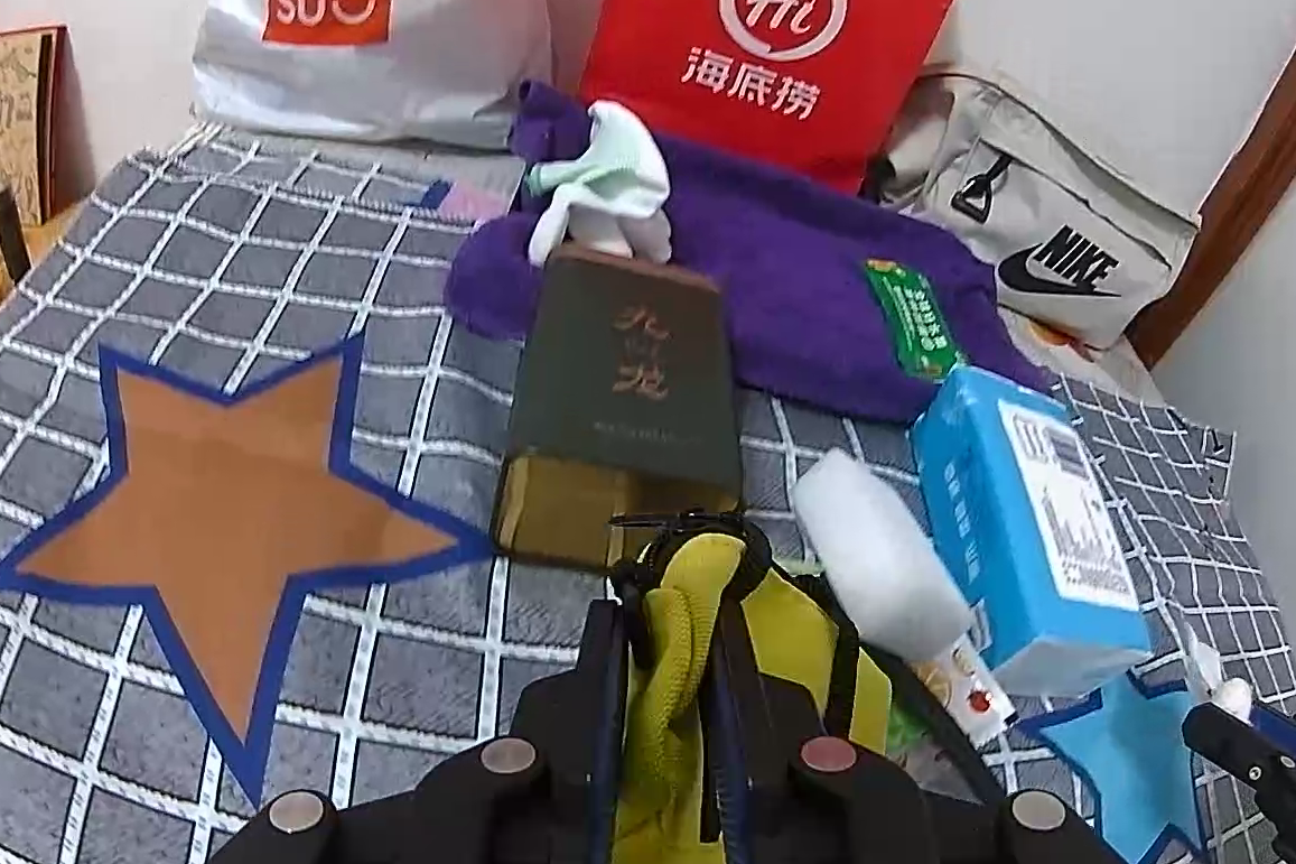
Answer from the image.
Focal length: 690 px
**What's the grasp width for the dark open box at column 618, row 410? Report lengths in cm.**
Approx. 7.7 centimeters.

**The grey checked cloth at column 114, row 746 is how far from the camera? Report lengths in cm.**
Approx. 14.9 centimeters.

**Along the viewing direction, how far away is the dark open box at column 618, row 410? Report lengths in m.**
Approx. 0.225 meters.

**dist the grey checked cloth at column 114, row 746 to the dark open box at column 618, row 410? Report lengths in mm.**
Approx. 203 millimeters.

